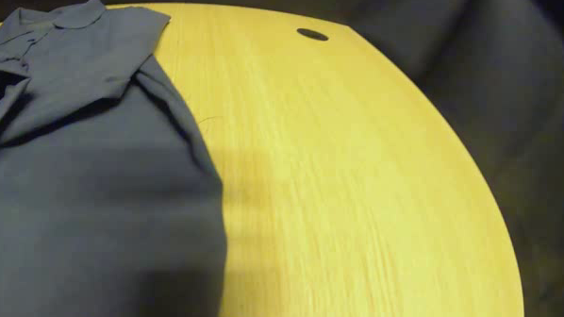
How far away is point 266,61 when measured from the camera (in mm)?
367

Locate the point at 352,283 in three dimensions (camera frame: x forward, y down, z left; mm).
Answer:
(175, 83, -51)

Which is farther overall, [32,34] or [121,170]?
[32,34]

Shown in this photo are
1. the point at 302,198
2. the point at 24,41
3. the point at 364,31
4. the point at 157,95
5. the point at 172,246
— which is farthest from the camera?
the point at 364,31

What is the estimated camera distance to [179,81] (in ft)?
0.95

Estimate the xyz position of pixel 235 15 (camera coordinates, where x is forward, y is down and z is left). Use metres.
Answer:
(0.502, -0.298, 0.056)

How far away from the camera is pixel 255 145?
24.0cm

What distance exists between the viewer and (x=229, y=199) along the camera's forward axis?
19.4cm

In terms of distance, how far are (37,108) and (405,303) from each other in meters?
0.32

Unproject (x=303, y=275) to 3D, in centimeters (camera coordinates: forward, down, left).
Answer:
(16.9, 7.6, -1.7)

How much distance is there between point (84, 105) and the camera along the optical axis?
0.20 m

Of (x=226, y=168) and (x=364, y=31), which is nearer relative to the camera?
(x=226, y=168)

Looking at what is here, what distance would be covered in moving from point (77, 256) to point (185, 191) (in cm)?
8.1

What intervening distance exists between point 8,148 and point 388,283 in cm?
30.4

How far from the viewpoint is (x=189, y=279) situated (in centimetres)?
14.2

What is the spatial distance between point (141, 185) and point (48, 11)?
1.895 feet

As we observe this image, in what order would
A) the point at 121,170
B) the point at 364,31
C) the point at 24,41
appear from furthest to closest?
the point at 364,31 → the point at 24,41 → the point at 121,170

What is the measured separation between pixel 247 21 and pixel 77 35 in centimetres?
28.1

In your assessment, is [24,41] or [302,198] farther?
[24,41]

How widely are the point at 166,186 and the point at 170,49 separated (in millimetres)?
249

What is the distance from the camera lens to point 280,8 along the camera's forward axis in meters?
0.57

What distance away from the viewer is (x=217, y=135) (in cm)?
23.8

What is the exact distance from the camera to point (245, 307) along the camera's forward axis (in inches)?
5.68
